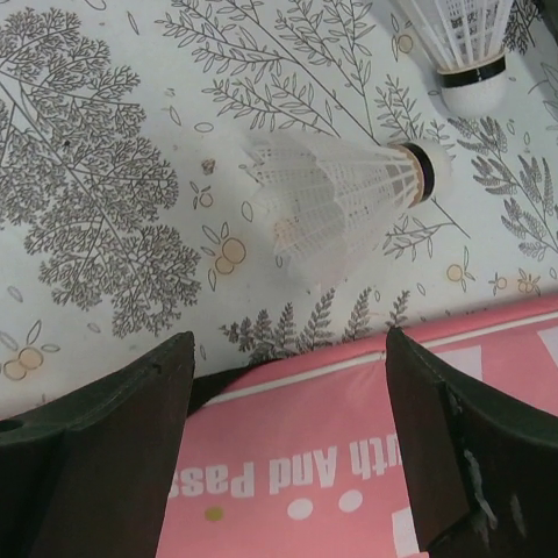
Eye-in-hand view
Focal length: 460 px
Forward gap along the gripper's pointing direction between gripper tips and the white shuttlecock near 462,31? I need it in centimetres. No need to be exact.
10

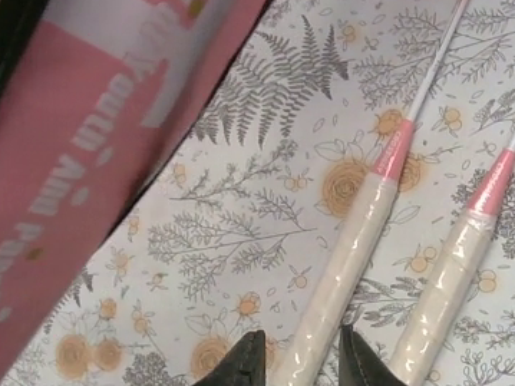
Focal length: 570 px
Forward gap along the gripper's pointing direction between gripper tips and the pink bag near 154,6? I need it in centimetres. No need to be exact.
15

